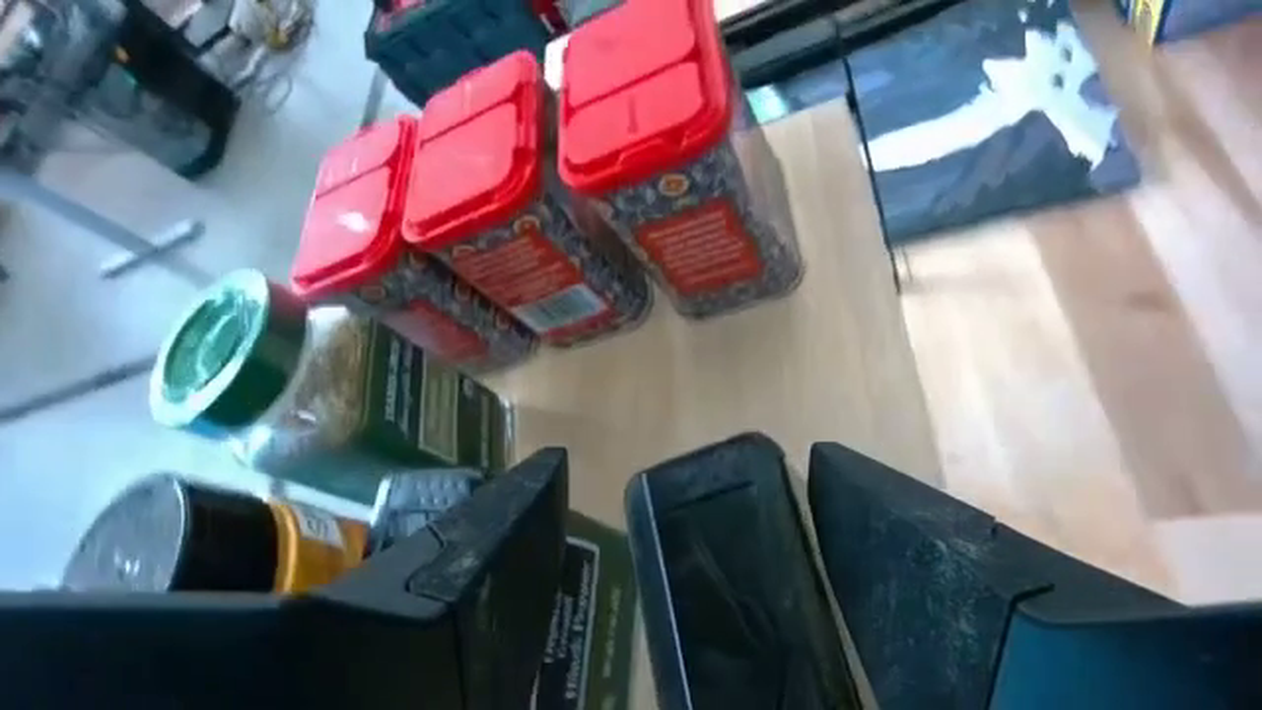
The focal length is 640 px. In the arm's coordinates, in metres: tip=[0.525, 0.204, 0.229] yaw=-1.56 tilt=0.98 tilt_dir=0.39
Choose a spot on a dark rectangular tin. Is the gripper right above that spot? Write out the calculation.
Dark rectangular tin: pixel (730, 572)
Spot straight below the gripper: (700, 475)
Gap right in the image: about 0.004 m
Gap up in the image: about -0.017 m
Image right, in the arm's axes = (cos(yaw), sin(yaw)) = (cos(-1.56), sin(-1.56)) = (0.011, -1.000)
Image up, in the arm's axes = (-sin(yaw), cos(yaw)) = (1.000, 0.011)
Move = gap right * image right + gap up * image up = 0.004 * (0.011, -1.000) + (-0.017) * (1.000, 0.011) = (-0.017, -0.004) m
Goal = tip + move = (0.525, 0.204) + (-0.017, -0.004) = (0.508, 0.200) m
Length of the move = sqrt((-0.017)^2 + (-0.004)^2) = 0.017 m
Lined up (within 0.02 m)? 0.017 < 0.02, so yes
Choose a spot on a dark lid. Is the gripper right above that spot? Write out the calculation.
Dark lid: pixel (188, 537)
Spot straight below the gripper: (700, 475)
Gap right in the image: about -0.105 m
Gap up in the image: about -0.005 m
Image right, in the arm's axes = (cos(yaw), sin(yaw)) = (cos(-1.56), sin(-1.56)) = (0.011, -1.000)
Image up, in the arm's axes = (-sin(yaw), cos(yaw)) = (1.000, 0.011)
Move = gap right * image right + gap up * image up = -0.105 * (0.011, -1.000) + (-0.005) * (1.000, 0.011) = (-0.006, 0.105) m
Goal = tip + move = (0.525, 0.204) + (-0.006, 0.105) = (0.519, 0.309) m
Length of the move = sqrt((-0.006)^2 + 0.105^2) = 0.105 m
Lined up (within 0.02 m)? 0.105 >= 0.02, so no
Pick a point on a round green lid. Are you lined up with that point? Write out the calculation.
Round green lid: pixel (235, 365)
Spot straight below the gripper: (700, 475)
Gap right in the image: about -0.108 m
Gap up in the image: about 0.037 m
Image right, in the arm's axes = (cos(yaw), sin(yaw)) = (cos(-1.56), sin(-1.56)) = (0.011, -1.000)
Image up, in the arm's axes = (-sin(yaw), cos(yaw)) = (1.000, 0.011)
Move = gap right * image right + gap up * image up = -0.108 * (0.011, -1.000) + 0.037 * (1.000, 0.011) = (0.036, 0.108) m
Goal = tip + move = (0.525, 0.204) + (0.036, 0.108) = (0.561, 0.312) m
Length of the move = sqrt(0.036^2 + 0.108^2) = 0.114 m
Lined up (within 0.02 m)? 0.114 >= 0.02, so no
